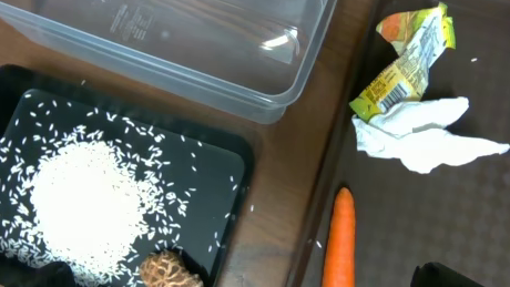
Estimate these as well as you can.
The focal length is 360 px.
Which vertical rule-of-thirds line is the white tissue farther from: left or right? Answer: left
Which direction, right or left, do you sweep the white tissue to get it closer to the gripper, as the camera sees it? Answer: left
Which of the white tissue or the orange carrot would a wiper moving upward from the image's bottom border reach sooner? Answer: the orange carrot
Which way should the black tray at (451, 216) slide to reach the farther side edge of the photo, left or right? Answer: left
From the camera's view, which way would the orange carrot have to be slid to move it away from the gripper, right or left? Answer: right
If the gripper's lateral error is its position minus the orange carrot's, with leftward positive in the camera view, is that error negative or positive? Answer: positive
